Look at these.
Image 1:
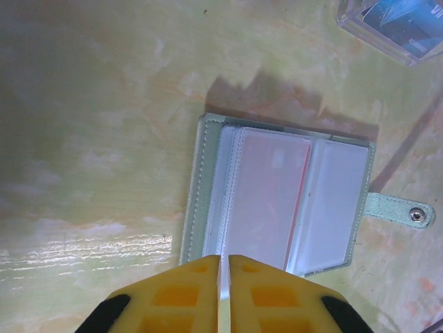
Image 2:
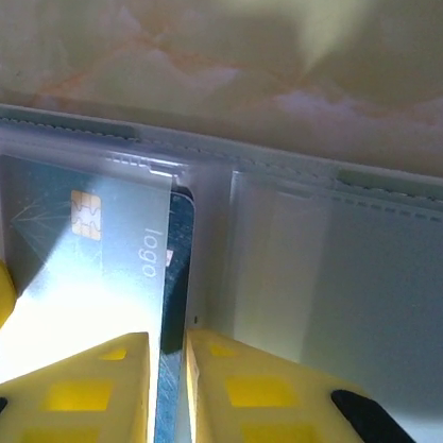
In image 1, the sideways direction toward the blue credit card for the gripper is right.
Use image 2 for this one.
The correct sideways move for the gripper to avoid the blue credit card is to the right.
